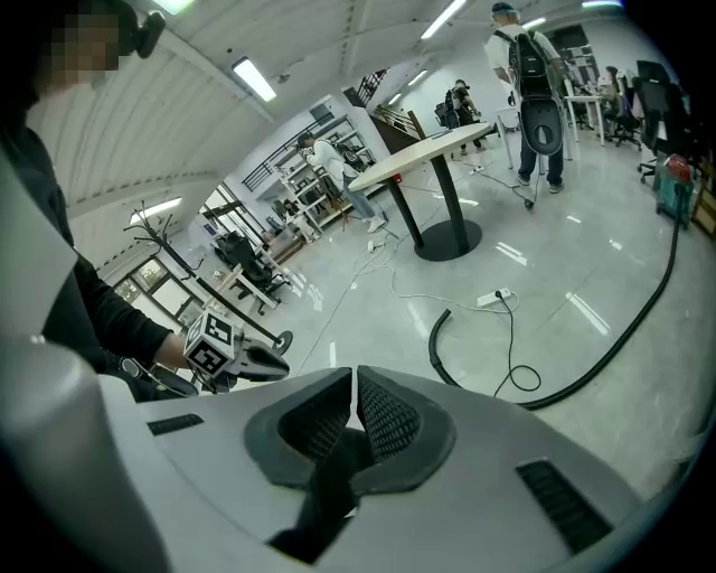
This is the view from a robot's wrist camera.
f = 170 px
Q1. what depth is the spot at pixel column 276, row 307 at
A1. roughly 2.47 m

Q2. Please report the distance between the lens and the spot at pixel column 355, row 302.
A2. roughly 1.50 m

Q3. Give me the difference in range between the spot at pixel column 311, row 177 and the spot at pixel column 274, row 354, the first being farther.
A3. roughly 3.27 m

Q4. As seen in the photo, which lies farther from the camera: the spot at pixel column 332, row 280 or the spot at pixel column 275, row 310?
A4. the spot at pixel column 275, row 310

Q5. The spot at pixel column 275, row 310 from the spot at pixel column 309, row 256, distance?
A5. roughly 1.32 m

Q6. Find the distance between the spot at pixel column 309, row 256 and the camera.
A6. roughly 3.30 m

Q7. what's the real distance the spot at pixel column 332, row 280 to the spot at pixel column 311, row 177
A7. roughly 3.04 m

